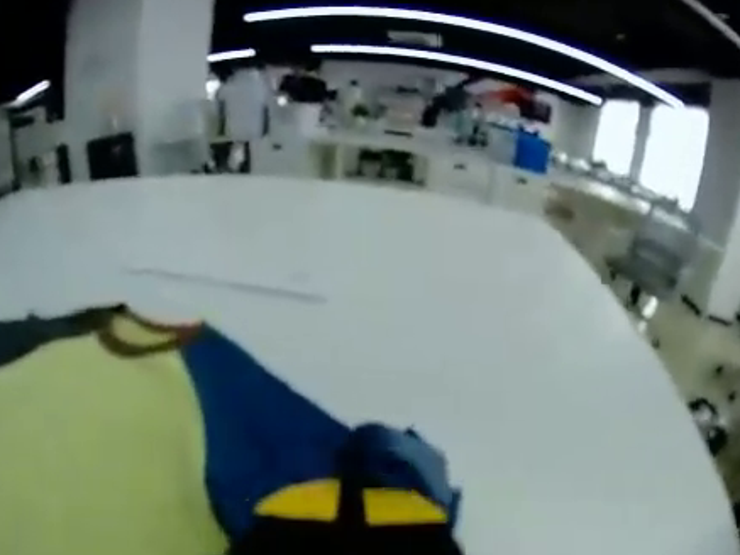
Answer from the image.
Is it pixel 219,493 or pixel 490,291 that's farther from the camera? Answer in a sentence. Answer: It would be pixel 490,291.
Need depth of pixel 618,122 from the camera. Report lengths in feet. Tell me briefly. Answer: 15.3 feet or so.
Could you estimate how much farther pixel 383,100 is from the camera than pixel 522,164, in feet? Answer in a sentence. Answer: Pixel 383,100 is 12.0 feet farther back.
